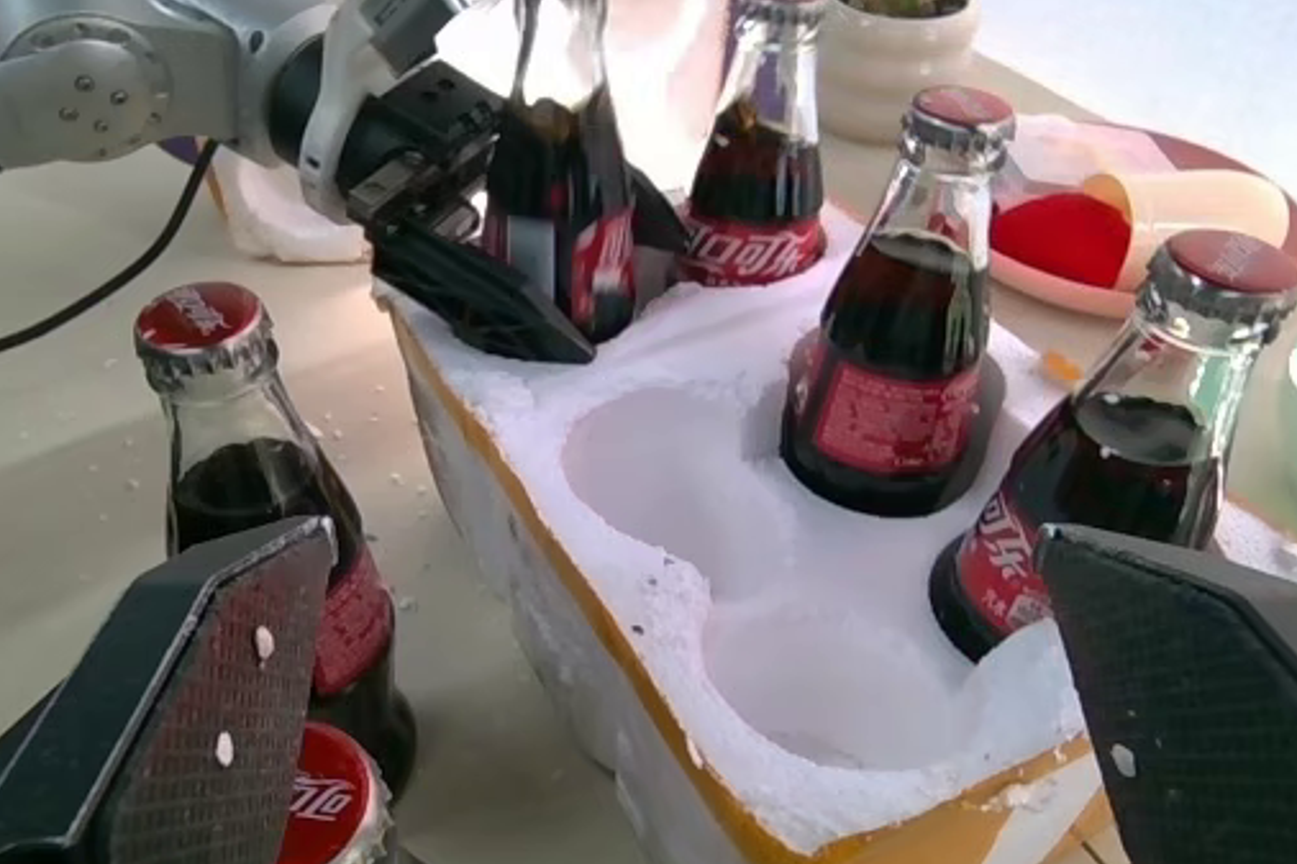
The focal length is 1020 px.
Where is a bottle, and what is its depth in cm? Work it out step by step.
Position in the image: (1129, 457)
Edge pixels: (1057, 405), (1217, 521)
Size in the image = √((1217 − 1057)² + (521 − 405)²) = 198 px
Physical size ≈ 4.6 cm
Distance = focal length × physical size ÷ size in the image = 1020 × 4.6 ÷ 198 = 23.7 cm
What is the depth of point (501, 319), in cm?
32.5
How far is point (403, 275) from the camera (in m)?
0.332
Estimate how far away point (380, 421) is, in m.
0.464
